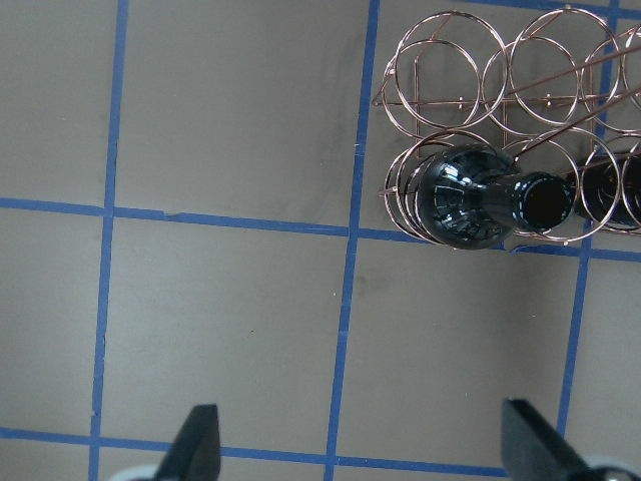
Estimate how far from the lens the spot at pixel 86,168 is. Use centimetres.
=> It's about 45.7 centimetres away.
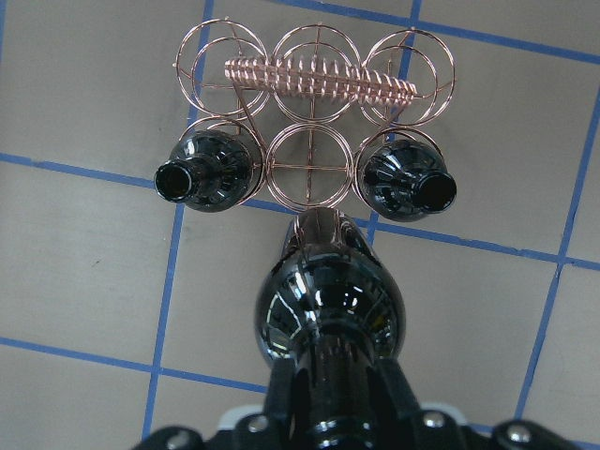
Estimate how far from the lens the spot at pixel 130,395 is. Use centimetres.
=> It's about 57.4 centimetres away.
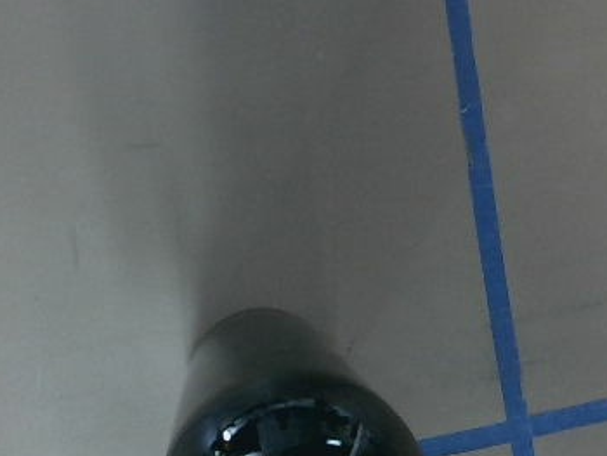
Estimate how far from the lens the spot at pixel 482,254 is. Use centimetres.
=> It's about 36.5 centimetres away.
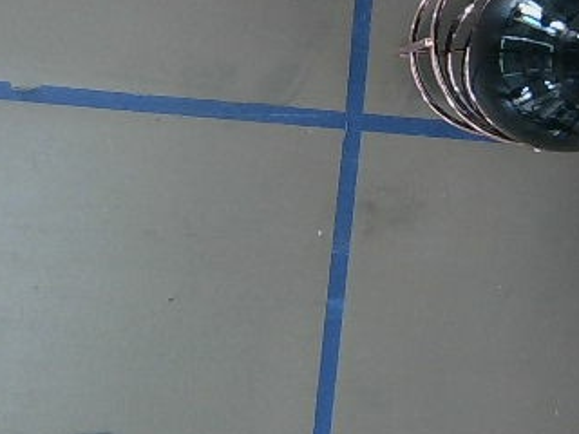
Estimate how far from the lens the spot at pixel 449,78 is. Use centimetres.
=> It's about 34.7 centimetres away.
